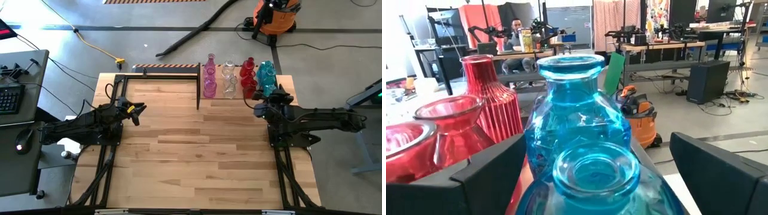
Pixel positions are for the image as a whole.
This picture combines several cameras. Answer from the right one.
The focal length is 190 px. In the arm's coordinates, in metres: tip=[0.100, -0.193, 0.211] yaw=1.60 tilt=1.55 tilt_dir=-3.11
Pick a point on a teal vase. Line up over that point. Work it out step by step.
Teal vase: pixel (580, 119)
Going straight down, the gripper lands at: (599, 140)
Error right in the picture ~ -0.010 m
Error up in the picture ~ 0.008 m
Picture right, in the arm's axes = (cos(yaw), sin(yaw)) = (cos(1.60), sin(1.60)) = (-0.029, 1.000)
Picture up, in the arm's axes = (-sin(yaw), cos(yaw)) = (-1.000, -0.029)
Move = error right * picture right + error up * picture up = -0.010 * (-0.029, 1.000) + 0.008 * (-1.000, -0.029) = (-0.008, -0.010) m
Goal = tip + move = (0.100, -0.193) + (-0.008, -0.010) = (0.092, -0.203) m
Distance to move = sqrt((-0.008)**2 + (-0.010)**2) = 0.013 m
Already lined up (within 0.02 m)? 0.013 < 0.02, so yes
